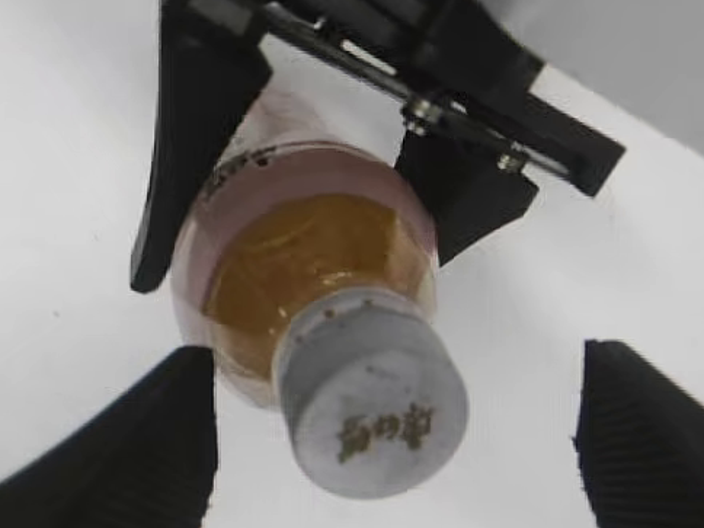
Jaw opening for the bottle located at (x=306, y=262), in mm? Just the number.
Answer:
56
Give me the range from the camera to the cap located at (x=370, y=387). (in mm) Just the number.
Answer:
104
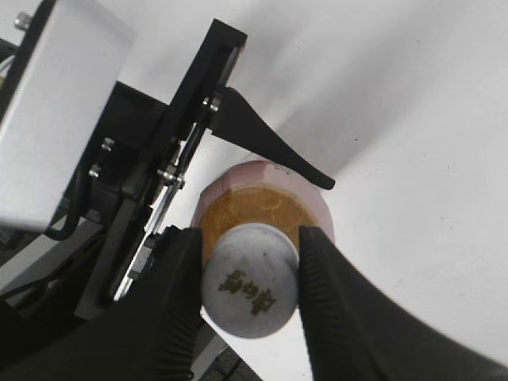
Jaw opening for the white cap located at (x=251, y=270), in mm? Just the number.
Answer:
26
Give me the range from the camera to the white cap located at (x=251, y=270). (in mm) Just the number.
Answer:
107
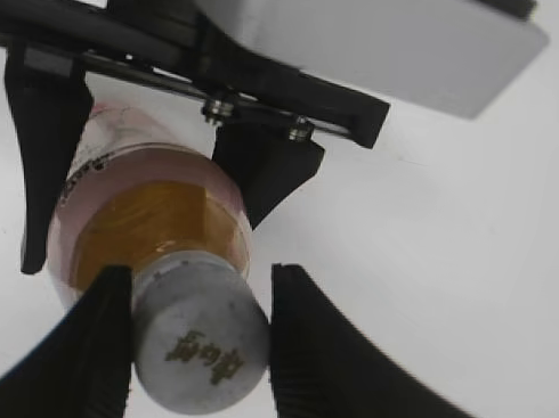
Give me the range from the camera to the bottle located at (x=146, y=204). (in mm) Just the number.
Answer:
140
